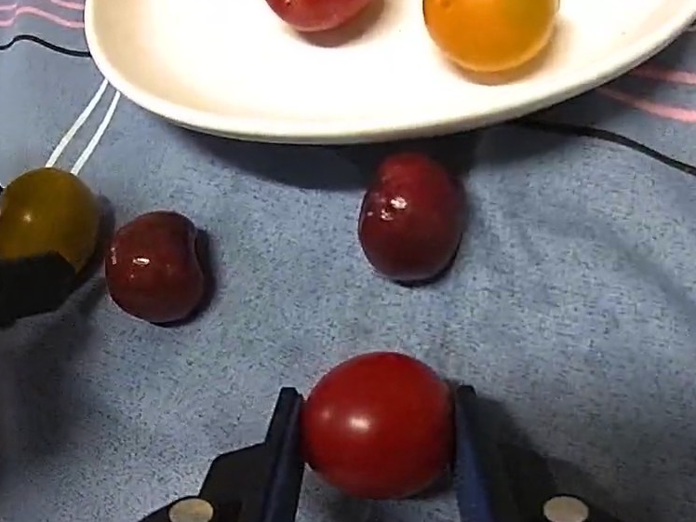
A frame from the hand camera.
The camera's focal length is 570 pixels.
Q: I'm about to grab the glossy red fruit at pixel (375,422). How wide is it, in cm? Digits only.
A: 3.0
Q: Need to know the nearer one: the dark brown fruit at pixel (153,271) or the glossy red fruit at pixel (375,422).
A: glossy red fruit
